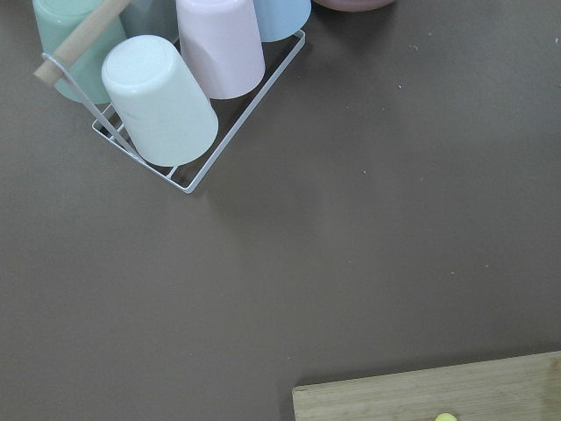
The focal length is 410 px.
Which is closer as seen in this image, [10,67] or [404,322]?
[404,322]

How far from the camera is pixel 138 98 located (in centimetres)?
28.9

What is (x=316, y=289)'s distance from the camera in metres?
0.404

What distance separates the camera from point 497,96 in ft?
1.491

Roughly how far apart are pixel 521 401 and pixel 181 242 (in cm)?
35.0

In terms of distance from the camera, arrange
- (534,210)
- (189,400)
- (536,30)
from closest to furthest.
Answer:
(189,400) < (534,210) < (536,30)

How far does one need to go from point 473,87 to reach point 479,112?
3.2 cm

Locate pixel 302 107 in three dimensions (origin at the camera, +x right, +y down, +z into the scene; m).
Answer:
(0.025, -0.118, 0.457)

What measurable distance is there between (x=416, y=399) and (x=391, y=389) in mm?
23

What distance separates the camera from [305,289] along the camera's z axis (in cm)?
40.4

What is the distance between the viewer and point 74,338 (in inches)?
15.64

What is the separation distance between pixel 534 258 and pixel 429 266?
10.6 centimetres

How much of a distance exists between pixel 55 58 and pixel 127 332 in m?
0.253

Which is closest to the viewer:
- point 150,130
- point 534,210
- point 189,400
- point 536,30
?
point 150,130

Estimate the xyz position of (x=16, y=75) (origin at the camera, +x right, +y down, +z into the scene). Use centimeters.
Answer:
(-31.1, -16.1, 47.7)

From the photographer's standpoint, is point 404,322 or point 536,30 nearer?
point 404,322

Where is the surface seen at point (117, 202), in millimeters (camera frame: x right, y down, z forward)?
(-173, -11, 433)

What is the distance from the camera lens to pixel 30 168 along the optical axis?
0.445 metres

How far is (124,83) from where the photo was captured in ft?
0.938

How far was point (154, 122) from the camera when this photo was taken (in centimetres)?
30.6

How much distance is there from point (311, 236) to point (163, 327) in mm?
172

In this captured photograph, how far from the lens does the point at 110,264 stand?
0.415m
